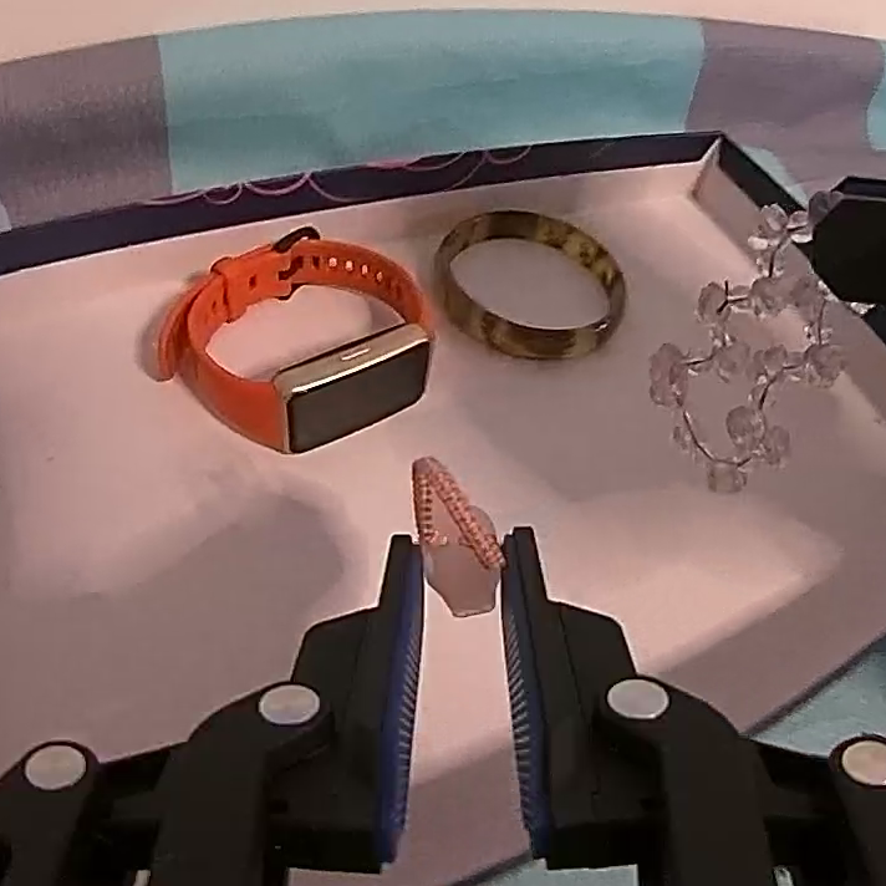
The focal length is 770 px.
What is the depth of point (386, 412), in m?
0.198
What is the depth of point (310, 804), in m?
0.067
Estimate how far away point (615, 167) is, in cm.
27.4
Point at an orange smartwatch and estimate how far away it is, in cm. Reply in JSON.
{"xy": [341, 391], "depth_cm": 18.2}
